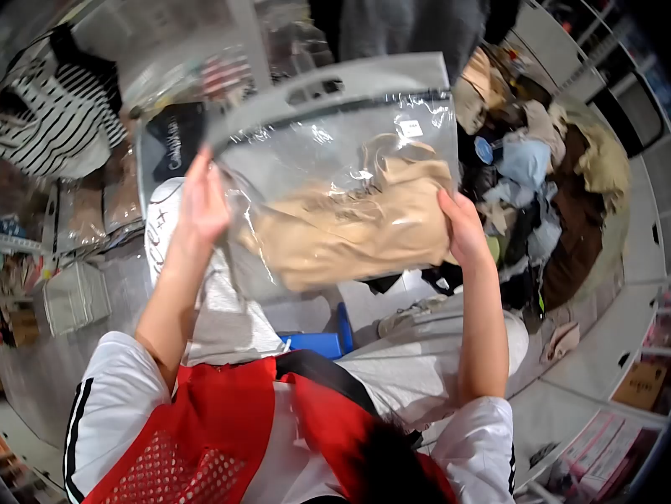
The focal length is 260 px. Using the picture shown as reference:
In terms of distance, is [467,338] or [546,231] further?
[546,231]

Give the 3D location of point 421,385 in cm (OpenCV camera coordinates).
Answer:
(14.1, 20.9, 35.5)

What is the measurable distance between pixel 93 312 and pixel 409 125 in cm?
103.7

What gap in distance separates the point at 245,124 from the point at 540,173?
684 mm

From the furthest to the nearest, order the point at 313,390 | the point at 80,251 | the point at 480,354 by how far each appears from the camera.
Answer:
the point at 80,251 > the point at 480,354 > the point at 313,390

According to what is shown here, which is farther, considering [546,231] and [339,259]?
[546,231]

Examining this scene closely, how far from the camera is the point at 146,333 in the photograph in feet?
0.84

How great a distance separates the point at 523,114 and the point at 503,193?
24.5cm

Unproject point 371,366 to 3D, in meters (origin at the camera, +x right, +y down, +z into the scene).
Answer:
(0.066, 0.200, 0.418)

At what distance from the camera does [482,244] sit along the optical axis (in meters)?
0.30

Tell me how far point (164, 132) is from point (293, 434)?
0.72 m

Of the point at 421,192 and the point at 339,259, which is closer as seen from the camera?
the point at 421,192

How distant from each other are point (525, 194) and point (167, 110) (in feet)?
3.42

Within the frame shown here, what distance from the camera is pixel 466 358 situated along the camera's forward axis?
31.4 centimetres

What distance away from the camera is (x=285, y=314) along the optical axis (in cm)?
76.4

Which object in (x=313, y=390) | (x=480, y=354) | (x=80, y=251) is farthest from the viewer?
(x=80, y=251)

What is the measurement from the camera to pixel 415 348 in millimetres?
415

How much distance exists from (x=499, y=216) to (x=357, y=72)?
1.849 feet

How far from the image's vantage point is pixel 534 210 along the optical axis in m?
0.55

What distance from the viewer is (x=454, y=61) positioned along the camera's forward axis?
0.38 metres

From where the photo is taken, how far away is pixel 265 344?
1.399 ft

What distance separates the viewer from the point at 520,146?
1.677 feet

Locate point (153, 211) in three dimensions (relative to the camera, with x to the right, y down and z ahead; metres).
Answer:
(-0.279, -0.064, 0.322)
